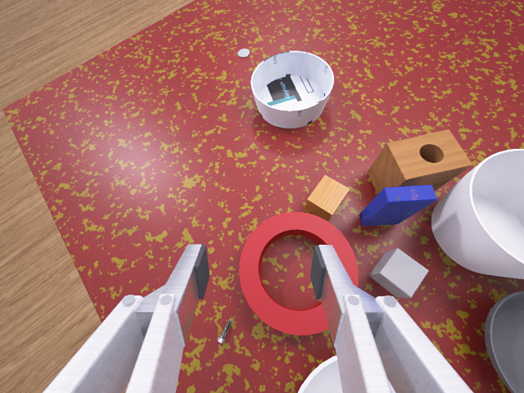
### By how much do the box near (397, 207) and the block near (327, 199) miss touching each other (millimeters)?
23

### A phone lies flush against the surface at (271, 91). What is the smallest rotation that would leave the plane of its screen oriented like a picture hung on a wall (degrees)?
90

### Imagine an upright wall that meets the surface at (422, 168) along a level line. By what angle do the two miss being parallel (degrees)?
90

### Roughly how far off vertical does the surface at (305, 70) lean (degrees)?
8

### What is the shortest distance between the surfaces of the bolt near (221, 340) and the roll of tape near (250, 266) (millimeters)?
24

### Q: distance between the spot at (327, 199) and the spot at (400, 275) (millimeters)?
94

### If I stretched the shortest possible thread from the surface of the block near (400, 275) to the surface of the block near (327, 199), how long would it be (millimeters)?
65

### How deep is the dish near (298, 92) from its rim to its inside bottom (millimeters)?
35

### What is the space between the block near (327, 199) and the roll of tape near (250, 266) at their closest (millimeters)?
6

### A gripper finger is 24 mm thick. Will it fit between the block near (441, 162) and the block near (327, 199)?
yes

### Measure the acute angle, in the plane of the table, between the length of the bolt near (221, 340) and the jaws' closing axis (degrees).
64

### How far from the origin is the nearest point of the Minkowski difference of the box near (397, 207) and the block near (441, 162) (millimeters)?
13

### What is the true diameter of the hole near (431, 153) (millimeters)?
21

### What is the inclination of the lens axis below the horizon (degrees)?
66

